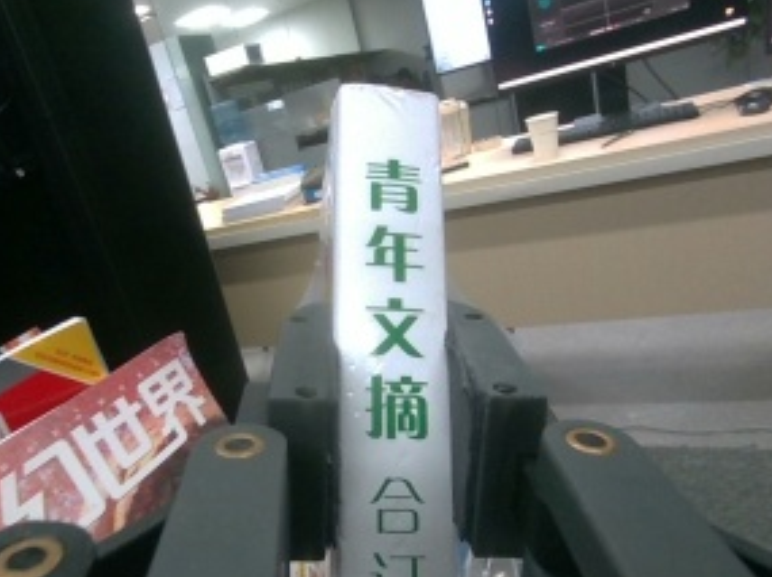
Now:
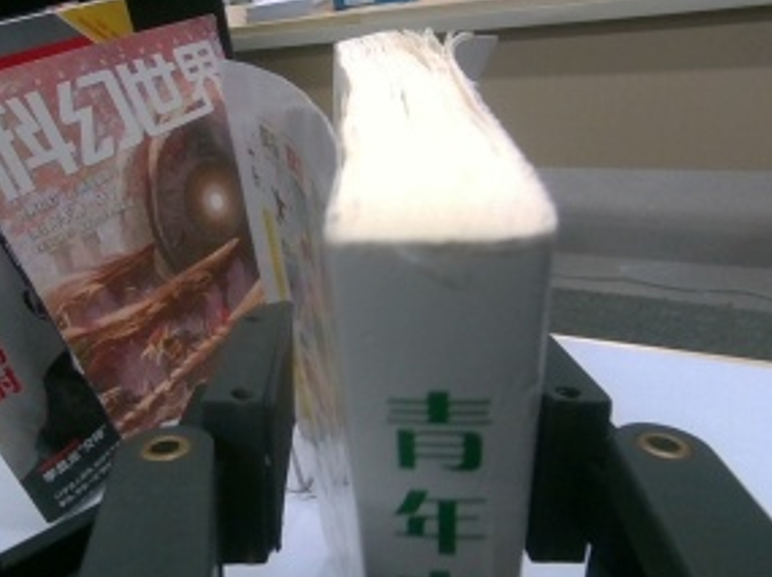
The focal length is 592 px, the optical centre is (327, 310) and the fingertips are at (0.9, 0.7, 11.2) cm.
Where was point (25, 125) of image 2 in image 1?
out of view
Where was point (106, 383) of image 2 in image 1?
out of view
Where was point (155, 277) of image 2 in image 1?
out of view
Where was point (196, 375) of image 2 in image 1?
out of view
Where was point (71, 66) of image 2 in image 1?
[17, 452]
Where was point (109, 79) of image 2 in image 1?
[63, 450]
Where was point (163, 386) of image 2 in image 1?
out of view
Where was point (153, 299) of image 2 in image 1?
out of view
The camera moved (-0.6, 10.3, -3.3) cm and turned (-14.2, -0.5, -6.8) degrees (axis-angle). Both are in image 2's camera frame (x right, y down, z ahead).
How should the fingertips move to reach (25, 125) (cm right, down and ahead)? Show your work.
Match in image 1: out of view, so can't triangulate
Depth by eye ~ 27.5 cm
Right of the camera = (x - centre x) * depth / focal length = (25 - 327) * 27.5 / 592 = -14.0 cm
Down from the camera = (y - centre y) * depth / focal length = (125 - 310) * 27.5 / 592 = -8.6 cm
Offset = (right, down, depth) - fingertips = (-14.0, -8.6, 27.5) - (0.9, 0.7, 11.2) = (-14.9, -9.3, 16.3) cm
Between the fingers? no
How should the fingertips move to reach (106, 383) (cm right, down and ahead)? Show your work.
Match in image 1: out of view, so can't triangulate
Depth by eye ~ 31.3 cm
Right of the camera = (x - centre x) * depth / focal length = (106 - 327) * 31.3 / 592 = -11.7 cm
Down from the camera = (y - centre y) * depth / focal length = (383 - 310) * 31.3 / 592 = 3.9 cm
Offset = (right, down, depth) - fingertips = (-11.7, 3.9, 31.3) - (0.9, 0.7, 11.2) = (-12.6, 3.2, 20.1) cm
Between the fingers? no
